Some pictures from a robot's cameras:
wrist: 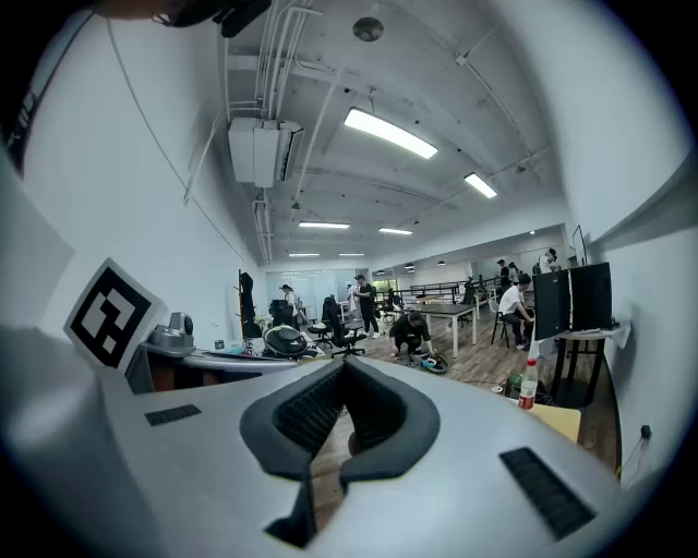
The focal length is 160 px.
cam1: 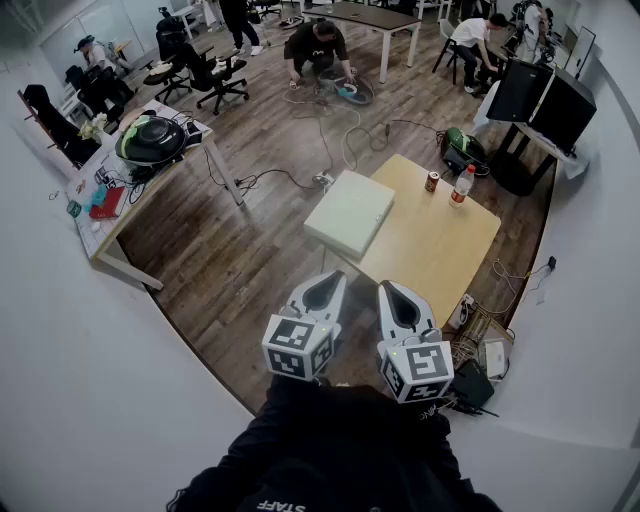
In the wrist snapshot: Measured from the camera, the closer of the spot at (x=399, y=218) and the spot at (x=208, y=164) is the spot at (x=208, y=164).
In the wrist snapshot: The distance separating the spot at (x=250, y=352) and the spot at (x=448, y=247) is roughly 5.47m.
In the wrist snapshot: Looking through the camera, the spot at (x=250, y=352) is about 1.27m away.
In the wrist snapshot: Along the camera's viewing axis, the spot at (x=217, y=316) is 1.58m out.
